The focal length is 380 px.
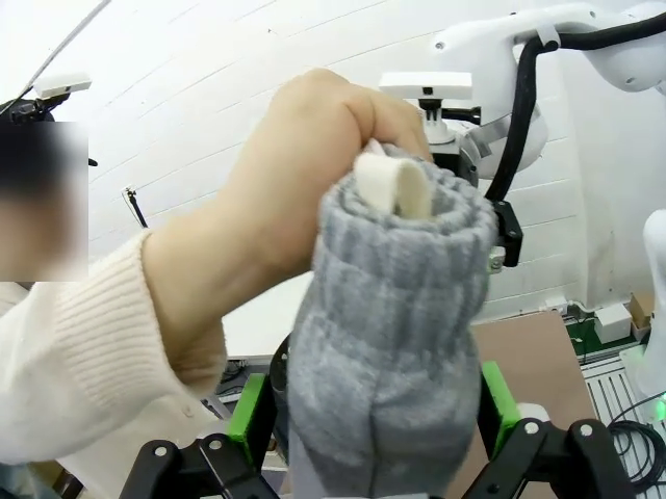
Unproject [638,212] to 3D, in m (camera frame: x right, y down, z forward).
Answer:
(1.500, -0.206, 1.394)

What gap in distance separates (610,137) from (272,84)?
1.61 m

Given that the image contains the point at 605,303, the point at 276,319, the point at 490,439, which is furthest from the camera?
the point at 605,303

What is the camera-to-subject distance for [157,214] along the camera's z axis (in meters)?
2.11

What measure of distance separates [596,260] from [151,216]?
2.52m

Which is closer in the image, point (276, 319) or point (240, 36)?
point (276, 319)

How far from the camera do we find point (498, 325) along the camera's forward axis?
2.678ft

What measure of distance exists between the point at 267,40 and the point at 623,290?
2.22 meters

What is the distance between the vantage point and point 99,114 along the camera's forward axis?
1.88m

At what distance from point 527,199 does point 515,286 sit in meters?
0.48

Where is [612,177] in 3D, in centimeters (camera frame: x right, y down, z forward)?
(130.4, -36.0, 137.7)

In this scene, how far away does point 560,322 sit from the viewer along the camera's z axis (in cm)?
75.0

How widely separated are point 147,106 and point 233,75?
0.56 metres

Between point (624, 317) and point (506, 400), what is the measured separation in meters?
1.76

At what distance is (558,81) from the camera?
1.29 metres

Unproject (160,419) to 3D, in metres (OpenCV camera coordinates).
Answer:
(-0.270, 0.261, 0.515)

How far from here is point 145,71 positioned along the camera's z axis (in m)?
1.72

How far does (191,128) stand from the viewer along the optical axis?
1.83 metres

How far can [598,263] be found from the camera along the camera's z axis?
157.1cm

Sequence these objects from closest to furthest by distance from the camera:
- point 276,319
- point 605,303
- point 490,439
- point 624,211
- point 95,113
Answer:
point 490,439
point 276,319
point 624,211
point 605,303
point 95,113

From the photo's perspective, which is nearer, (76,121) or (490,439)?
(490,439)

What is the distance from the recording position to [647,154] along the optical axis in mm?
1266

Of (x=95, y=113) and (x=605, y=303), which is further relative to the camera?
(x=95, y=113)
